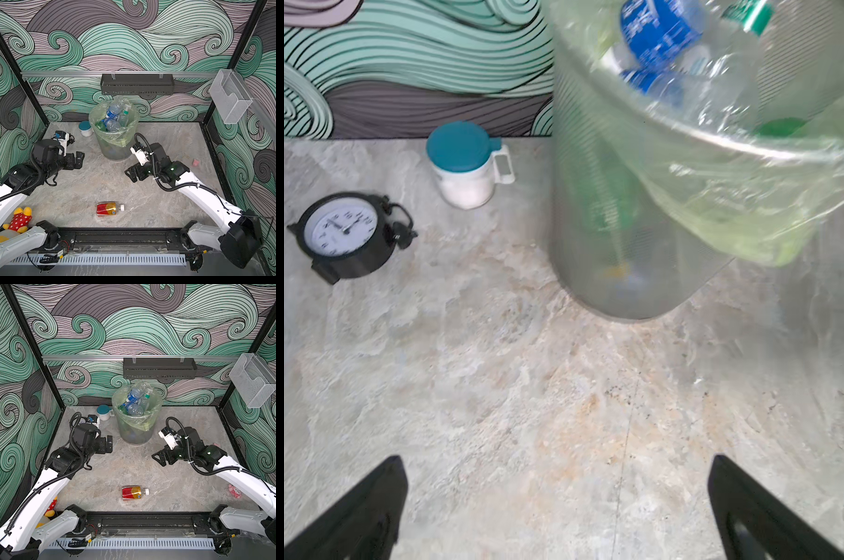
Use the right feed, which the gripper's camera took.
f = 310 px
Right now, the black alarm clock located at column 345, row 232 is seventeen inches from the gripper tips.
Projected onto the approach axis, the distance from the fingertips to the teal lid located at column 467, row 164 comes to fifteen inches.
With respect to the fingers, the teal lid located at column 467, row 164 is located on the left.
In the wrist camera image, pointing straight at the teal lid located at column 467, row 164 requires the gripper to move up.
